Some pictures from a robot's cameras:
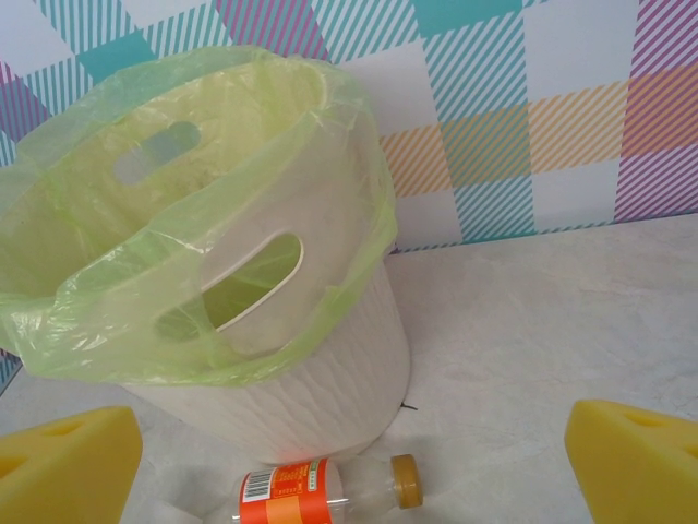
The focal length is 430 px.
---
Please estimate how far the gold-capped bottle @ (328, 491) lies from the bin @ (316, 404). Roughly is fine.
~9 cm
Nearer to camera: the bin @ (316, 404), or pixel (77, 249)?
The bin @ (316, 404)
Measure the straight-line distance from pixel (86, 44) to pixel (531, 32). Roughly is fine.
~44 cm
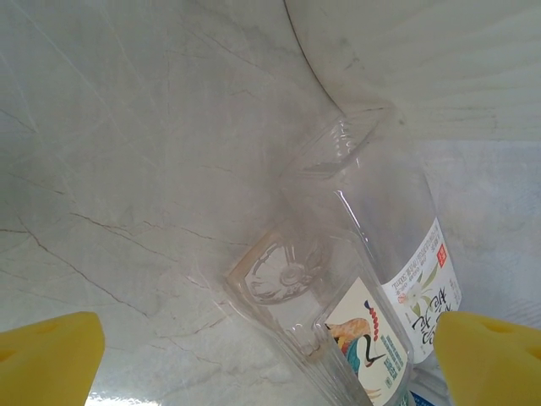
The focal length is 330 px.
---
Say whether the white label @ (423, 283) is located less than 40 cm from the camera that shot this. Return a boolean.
True
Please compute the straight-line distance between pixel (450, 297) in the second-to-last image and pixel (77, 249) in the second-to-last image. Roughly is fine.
~39 cm
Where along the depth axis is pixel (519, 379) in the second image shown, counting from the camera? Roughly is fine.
~6 cm
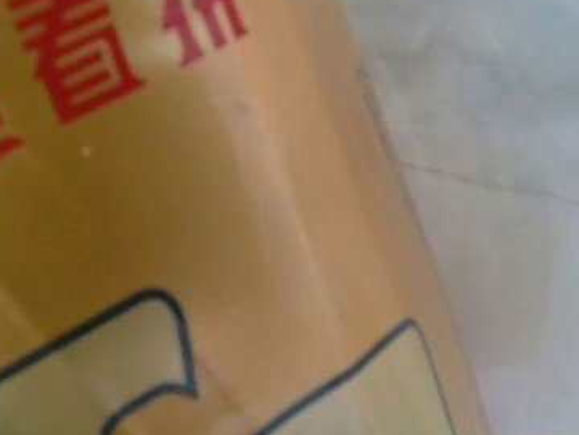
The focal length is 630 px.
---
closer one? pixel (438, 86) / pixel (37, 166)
Pixel (37, 166)
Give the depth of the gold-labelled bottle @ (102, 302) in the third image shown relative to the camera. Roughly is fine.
~5 cm
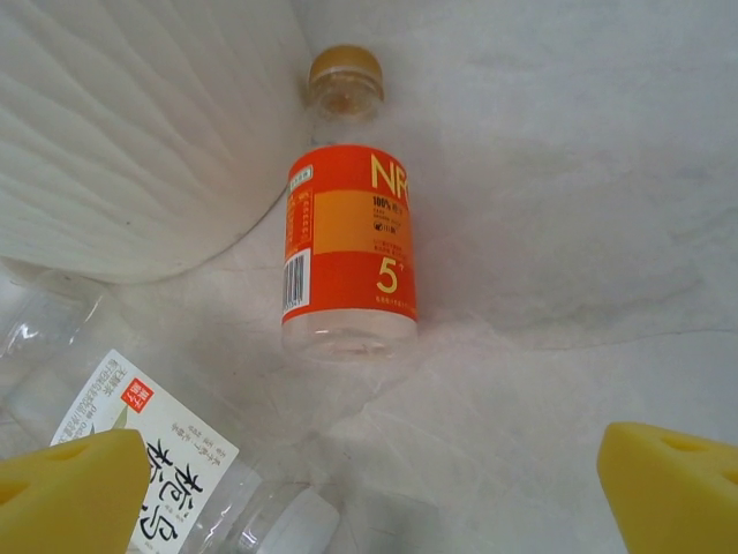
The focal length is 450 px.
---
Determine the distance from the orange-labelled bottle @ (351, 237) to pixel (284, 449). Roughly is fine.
~11 cm
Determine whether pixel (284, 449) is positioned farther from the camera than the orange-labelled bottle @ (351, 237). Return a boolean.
True
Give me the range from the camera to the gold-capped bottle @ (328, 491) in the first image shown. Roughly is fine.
~34 cm
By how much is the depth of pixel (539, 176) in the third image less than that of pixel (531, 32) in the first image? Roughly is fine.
28 cm
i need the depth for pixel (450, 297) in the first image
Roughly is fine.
~50 cm
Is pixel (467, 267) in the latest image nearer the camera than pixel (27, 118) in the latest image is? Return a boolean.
False
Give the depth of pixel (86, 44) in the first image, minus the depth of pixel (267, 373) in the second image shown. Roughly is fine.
24 cm
